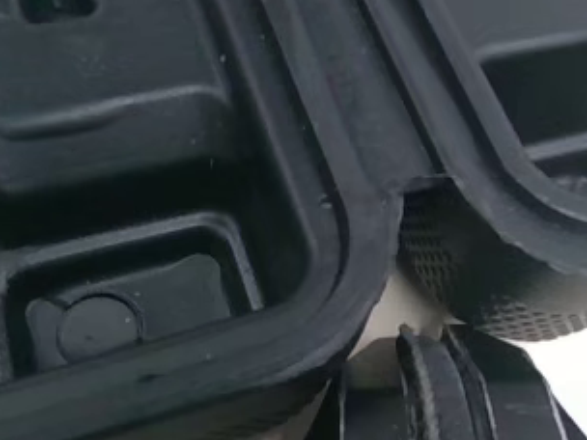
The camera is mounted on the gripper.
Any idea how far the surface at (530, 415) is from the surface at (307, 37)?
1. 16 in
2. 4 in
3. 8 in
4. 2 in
4

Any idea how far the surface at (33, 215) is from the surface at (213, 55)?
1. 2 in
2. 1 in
2

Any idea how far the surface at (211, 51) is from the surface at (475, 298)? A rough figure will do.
2 in.

